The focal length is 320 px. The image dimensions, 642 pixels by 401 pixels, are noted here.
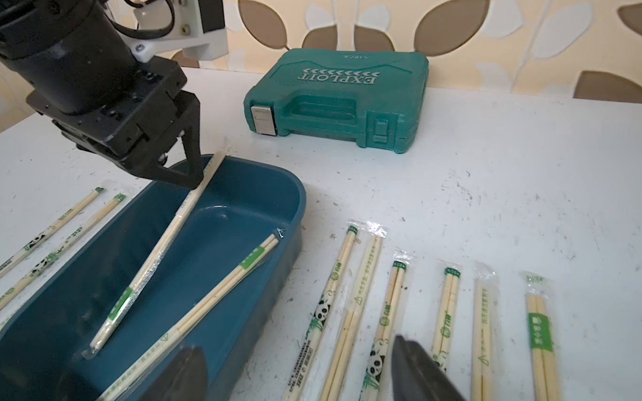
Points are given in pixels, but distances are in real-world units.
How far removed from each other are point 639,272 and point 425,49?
1.273 feet

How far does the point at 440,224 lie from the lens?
339 millimetres

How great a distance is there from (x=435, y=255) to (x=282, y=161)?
22.1cm

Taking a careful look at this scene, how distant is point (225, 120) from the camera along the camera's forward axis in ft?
1.70

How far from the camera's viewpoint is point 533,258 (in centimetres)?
30.8

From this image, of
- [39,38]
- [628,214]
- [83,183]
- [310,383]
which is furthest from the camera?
[83,183]

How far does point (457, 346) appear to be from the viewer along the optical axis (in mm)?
258

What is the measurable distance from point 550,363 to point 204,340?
0.26 m

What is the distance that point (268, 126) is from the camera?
457 mm

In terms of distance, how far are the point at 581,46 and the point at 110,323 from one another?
0.65 metres

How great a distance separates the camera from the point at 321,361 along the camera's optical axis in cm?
25.3

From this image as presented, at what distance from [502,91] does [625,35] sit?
0.14m

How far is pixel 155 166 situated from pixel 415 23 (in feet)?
1.53

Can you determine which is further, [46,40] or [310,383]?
[310,383]

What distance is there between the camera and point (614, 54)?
45.6cm

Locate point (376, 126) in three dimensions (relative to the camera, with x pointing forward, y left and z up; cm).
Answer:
(40.7, -6.8, 8.9)

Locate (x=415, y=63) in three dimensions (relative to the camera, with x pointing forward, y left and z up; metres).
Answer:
(0.476, -0.138, 0.190)

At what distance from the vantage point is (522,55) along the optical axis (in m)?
0.49

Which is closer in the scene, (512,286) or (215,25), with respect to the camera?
(215,25)

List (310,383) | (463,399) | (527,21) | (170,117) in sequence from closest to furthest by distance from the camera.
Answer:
1. (463,399)
2. (170,117)
3. (310,383)
4. (527,21)

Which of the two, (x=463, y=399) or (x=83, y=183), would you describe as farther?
(x=83, y=183)

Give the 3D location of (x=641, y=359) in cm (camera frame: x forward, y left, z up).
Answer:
(24.7, -22.2, -10.4)

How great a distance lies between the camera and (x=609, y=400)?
0.23 m
